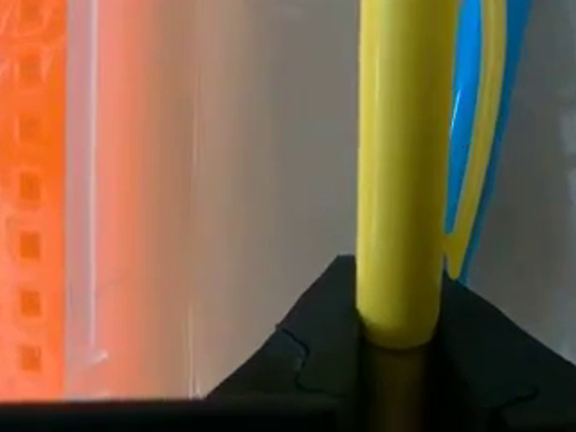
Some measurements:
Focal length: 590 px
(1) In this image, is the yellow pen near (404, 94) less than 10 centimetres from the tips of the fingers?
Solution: yes
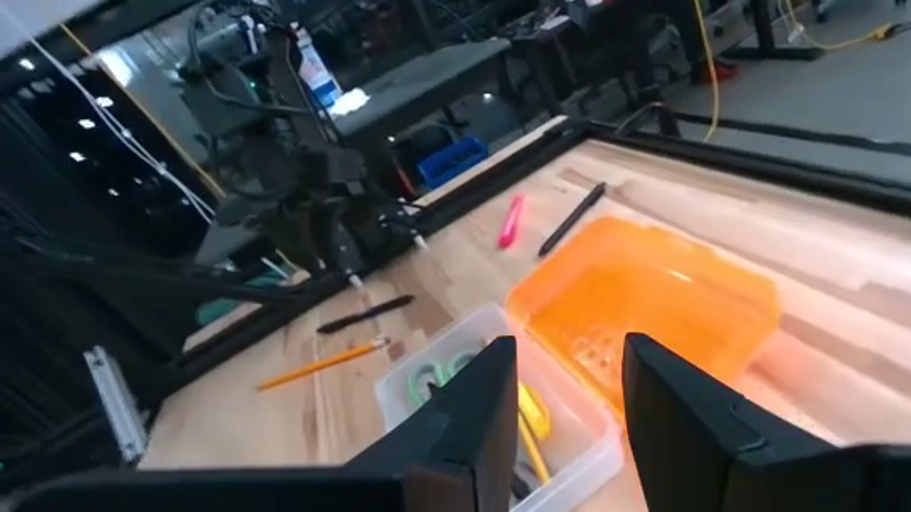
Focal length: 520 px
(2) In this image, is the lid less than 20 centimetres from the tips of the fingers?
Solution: no
